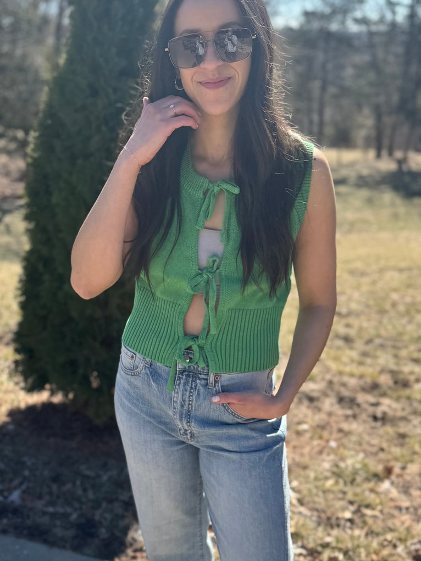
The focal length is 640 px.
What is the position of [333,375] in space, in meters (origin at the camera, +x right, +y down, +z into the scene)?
(0.99, 0.77, 5.18)

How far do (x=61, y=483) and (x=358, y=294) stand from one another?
17.1ft

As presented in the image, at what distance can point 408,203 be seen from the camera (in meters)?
19.3

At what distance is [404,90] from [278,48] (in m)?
27.0

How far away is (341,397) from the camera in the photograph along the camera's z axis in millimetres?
4783

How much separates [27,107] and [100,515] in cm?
1655

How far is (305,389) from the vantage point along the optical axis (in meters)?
4.91

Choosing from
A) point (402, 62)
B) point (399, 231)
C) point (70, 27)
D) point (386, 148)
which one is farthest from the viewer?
point (386, 148)

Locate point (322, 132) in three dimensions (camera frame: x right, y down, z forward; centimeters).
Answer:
(560, -741, 3292)

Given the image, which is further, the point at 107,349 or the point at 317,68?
the point at 317,68

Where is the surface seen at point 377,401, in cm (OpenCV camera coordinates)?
(122, 89, 472)

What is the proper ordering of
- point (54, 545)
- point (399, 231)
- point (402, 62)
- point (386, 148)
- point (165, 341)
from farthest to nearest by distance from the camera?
point (386, 148)
point (402, 62)
point (399, 231)
point (54, 545)
point (165, 341)

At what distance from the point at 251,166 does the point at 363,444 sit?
9.14ft

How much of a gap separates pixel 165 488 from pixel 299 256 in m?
0.79

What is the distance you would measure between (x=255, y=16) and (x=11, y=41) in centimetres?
1857

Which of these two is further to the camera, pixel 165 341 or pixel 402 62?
pixel 402 62

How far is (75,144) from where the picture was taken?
3.47m

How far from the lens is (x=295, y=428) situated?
426cm

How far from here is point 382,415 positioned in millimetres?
4509

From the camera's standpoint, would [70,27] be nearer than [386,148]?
Yes

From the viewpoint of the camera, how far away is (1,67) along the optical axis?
1741 cm

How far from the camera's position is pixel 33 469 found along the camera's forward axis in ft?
11.5

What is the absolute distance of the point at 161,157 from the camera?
74.3 inches
